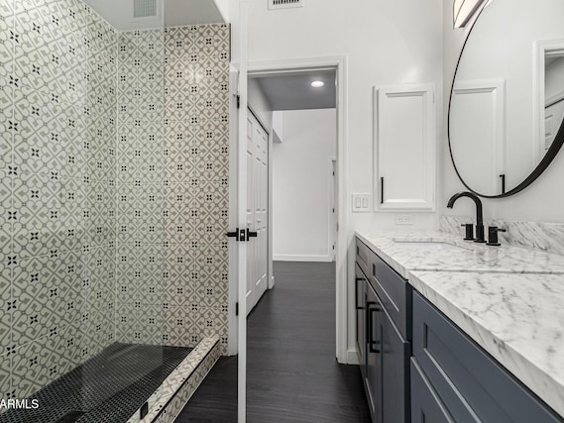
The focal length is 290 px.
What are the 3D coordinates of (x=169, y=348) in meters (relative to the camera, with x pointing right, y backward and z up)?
(-0.83, -2.13, -1.00)

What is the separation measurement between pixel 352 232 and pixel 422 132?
0.87 metres

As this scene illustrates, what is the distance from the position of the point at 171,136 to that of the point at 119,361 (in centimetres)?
152

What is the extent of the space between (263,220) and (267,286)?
0.91m

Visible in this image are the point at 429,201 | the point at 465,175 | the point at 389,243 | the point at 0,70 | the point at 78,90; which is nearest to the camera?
the point at 0,70

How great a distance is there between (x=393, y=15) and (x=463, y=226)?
1562mm

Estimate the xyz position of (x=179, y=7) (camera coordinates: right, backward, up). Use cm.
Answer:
(-70, -199, 140)

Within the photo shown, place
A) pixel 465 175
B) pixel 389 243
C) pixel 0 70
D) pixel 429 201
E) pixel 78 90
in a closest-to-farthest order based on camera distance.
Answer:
pixel 0 70
pixel 78 90
pixel 389 243
pixel 465 175
pixel 429 201

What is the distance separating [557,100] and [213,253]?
2037 mm

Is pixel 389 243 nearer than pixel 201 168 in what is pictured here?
Yes

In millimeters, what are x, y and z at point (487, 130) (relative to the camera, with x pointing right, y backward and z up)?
(1079, -1505, 427)

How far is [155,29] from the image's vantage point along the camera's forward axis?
5.40ft

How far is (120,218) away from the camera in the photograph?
4.74 ft

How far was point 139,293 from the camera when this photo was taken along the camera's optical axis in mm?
1601

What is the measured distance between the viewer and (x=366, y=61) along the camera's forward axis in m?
2.09

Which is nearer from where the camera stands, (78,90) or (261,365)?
(78,90)

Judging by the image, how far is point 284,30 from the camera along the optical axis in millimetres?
2164

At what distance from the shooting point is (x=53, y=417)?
1.12 m

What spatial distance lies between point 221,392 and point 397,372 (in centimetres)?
126

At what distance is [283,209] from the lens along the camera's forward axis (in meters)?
6.20

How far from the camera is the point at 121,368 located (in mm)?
1426

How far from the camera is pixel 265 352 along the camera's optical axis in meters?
2.20

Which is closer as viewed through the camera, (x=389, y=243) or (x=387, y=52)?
(x=389, y=243)
